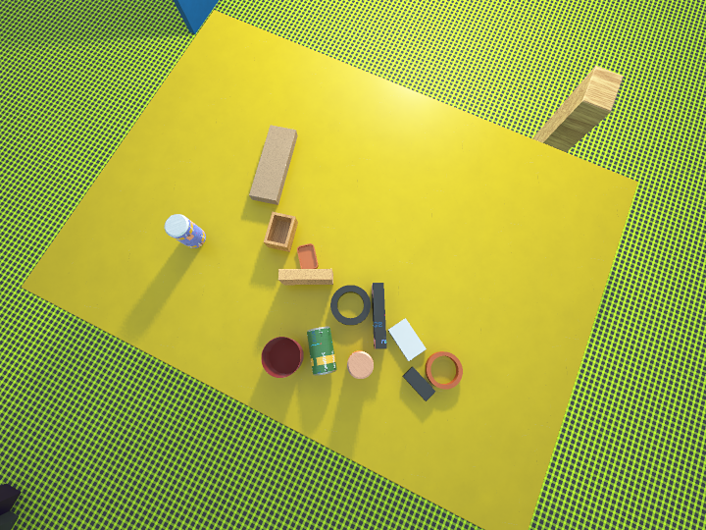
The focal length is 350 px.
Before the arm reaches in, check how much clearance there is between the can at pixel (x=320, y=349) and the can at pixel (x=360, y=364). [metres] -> 0.03
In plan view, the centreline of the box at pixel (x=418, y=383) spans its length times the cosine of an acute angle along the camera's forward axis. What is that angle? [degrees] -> 43
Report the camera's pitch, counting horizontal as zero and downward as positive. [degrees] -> 77
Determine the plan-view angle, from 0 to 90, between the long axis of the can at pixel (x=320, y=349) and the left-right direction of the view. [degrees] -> 80
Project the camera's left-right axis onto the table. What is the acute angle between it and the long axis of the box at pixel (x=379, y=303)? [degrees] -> 88
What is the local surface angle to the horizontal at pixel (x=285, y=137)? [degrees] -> 0
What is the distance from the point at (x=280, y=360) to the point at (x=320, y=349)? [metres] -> 0.13
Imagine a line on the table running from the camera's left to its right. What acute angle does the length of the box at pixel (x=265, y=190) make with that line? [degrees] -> 78
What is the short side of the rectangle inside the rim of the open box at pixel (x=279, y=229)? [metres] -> 0.05
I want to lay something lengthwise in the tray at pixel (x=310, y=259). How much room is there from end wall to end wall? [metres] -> 0.07
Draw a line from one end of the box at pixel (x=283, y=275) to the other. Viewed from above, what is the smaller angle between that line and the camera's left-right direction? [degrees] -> 1
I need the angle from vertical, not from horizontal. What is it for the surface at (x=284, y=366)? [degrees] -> 90
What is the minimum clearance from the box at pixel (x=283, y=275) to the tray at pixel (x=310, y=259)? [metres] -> 0.01
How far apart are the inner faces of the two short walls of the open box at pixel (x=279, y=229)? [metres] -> 0.08
